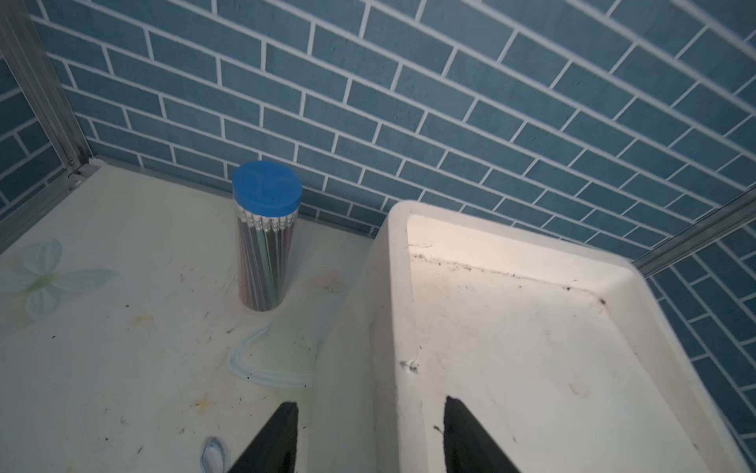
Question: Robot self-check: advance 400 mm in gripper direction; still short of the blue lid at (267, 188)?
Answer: Nope

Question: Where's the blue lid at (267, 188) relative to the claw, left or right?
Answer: Confirmed: left.

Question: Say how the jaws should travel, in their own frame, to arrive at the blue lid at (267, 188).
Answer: Move the gripper 103 mm to the left, 22 mm up and 202 mm forward.

